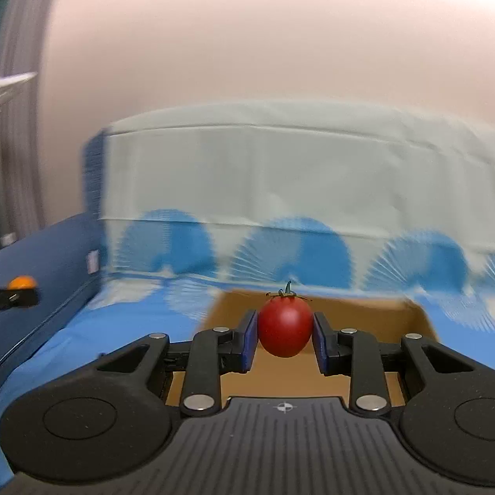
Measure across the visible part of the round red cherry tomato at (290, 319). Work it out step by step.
Real size ≈ 2.7 cm
Edge pixels: (262, 345), (307, 304)
Apparent size = √((307 - 262)² + (345 - 304)²) = 61 px
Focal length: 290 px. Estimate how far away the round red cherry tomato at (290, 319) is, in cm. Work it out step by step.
Depth = focal length × real size / apparent size = 290 × 2.7 / 61 = 12.8 cm
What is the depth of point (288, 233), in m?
0.622
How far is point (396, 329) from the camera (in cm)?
39.0
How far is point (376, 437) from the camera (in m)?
0.047
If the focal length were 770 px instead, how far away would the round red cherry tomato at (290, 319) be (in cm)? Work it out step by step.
Depth = focal length × real size / apparent size = 770 × 2.7 / 61 = 34.1 cm
